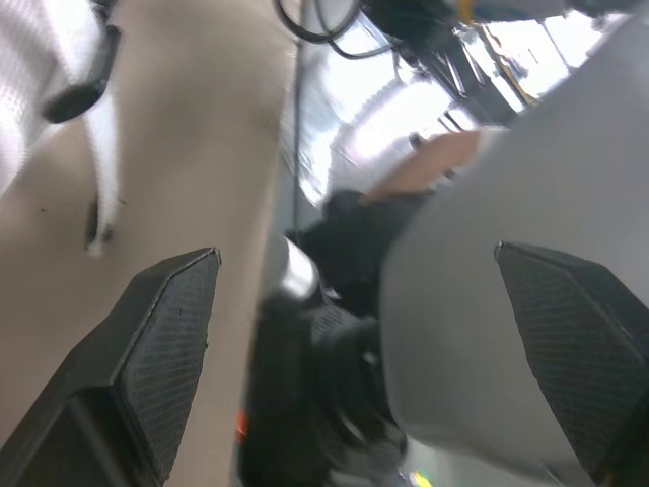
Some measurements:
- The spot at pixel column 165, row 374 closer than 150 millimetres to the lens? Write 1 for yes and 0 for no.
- 1
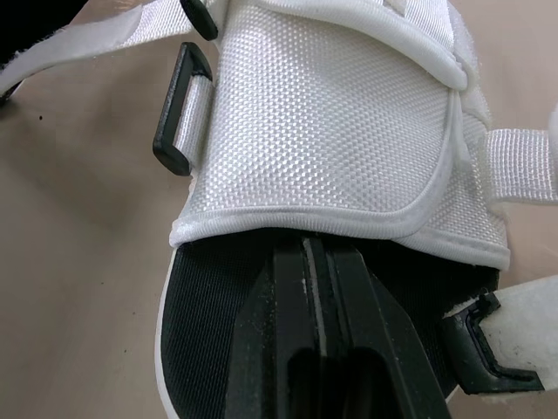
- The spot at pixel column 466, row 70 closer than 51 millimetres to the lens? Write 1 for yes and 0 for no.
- 0
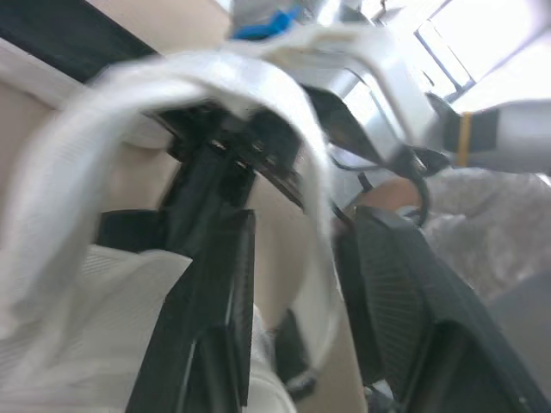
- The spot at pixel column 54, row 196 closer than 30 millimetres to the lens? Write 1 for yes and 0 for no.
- 0
